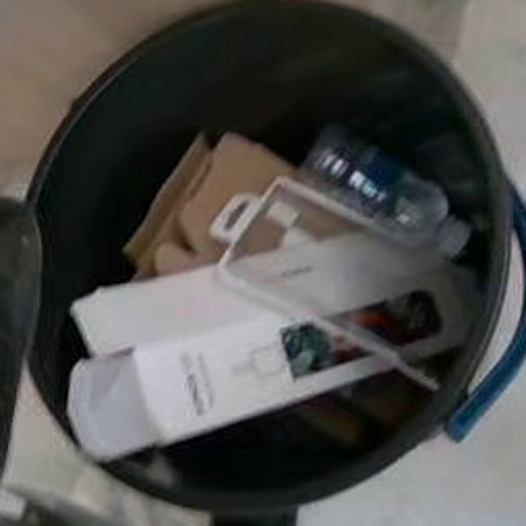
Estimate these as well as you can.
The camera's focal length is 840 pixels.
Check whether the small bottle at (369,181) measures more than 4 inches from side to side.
No.
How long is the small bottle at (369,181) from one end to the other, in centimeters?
12.6
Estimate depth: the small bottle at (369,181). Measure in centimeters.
58.9
